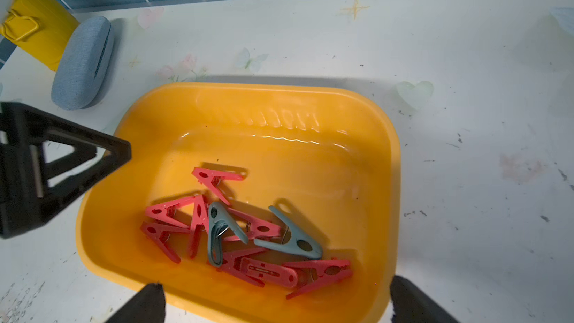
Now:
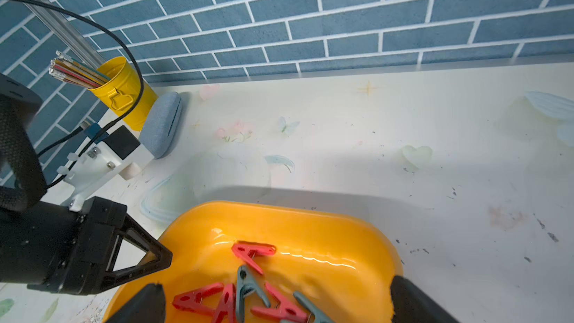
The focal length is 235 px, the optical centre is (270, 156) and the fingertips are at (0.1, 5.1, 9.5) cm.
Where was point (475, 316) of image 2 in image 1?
[481, 289]
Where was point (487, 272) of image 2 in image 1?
[496, 235]
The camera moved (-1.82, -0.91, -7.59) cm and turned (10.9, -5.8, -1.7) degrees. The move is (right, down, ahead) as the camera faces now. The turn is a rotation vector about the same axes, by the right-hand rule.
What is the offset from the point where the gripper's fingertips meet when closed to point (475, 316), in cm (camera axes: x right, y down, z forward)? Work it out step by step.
Match in image 1: (481, 289)
Lens distortion: small
Corrected for the turn = (481, 289) rotated by (-10.9, 5.8, 1.7) degrees = (562, 387)
Disparity in x = 562 - 475 = 87 px
Pixels from centre = 562 - 270 = 292 px
Depth = (focal length * move right - pixels from centre * move ahead) / disparity = (235 * (-1.82) - 292 * (-7.59)) / 87 = (-427.7 - (-2216.28)) / 87 = 1788.58 / 87 = 20.6 cm
Right of the camera ~ 18.1 cm
Down from the camera ~ 13.1 cm
Offset = (right, down, depth) - fingertips = (18.1, 13.1, 20.6) - (0.1, 5.1, 9.5) = (18.0, 8.0, 11.1) cm
Between the fingers? no
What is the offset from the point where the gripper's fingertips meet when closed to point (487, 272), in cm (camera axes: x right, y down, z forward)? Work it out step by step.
Match in image 1: (496, 235)
Lens distortion: small
Corrected for the turn = (496, 235) rotated by (-10.9, 5.8, 1.7) degrees = (570, 312)
Disparity in x = 570 - 487 = 83 px
Pixels from centre = 570 - 270 = 300 px
Depth = (focal length * move right - pixels from centre * move ahead) / disparity = (235 * (-1.82) - 300 * (-7.59)) / 83 = (-427.7 - (-2277)) / 83 = 1849.3 / 83 = 22.3 cm
Right of the camera ~ 20.7 cm
Down from the camera ~ 10.3 cm
Offset = (right, down, depth) - fingertips = (20.7, 10.3, 22.3) - (0.1, 5.1, 9.5) = (20.6, 5.2, 12.8) cm
Between the fingers? no
